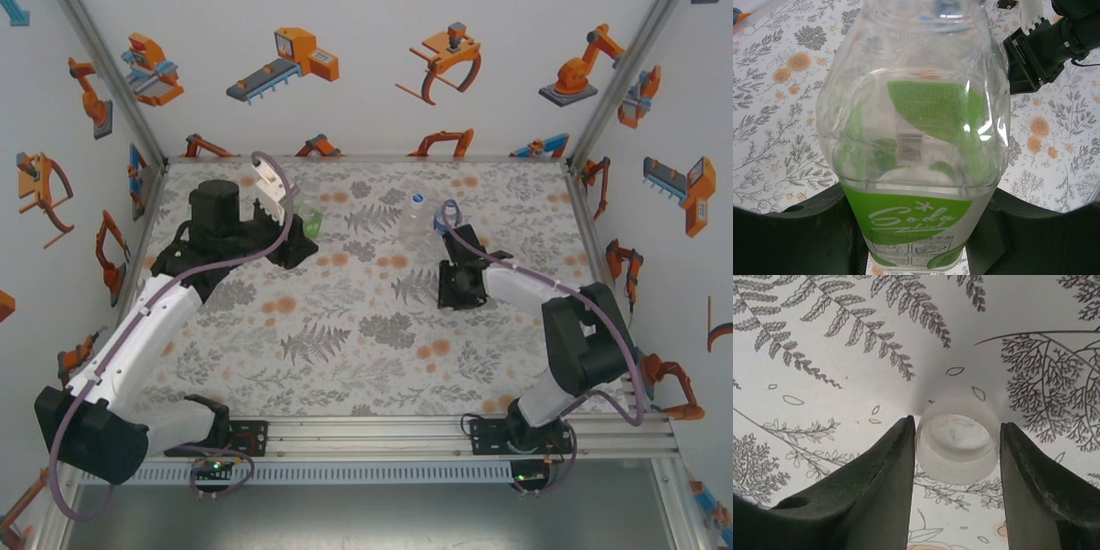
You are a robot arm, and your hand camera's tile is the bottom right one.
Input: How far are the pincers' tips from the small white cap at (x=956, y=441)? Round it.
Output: 1 cm
